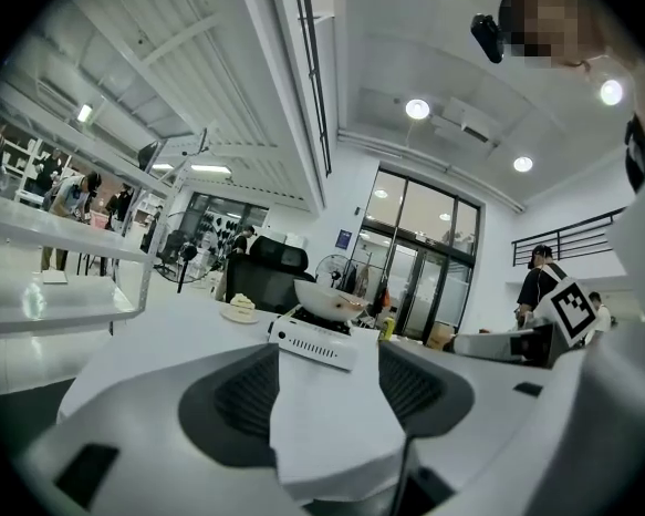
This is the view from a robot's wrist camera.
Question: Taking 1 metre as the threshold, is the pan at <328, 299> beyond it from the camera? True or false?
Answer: false

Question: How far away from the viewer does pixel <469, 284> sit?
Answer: It's roughly 3.71 metres from the lens.

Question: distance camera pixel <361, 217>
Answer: 4.04 metres or so.

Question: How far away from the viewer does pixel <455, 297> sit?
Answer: 3.74 metres, roughly.

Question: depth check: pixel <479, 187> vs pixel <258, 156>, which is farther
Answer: Pixel <479, 187>, by depth.

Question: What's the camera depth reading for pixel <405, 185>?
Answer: Depth: 4.30 metres.

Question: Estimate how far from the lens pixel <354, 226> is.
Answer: Depth: 4.01 metres.

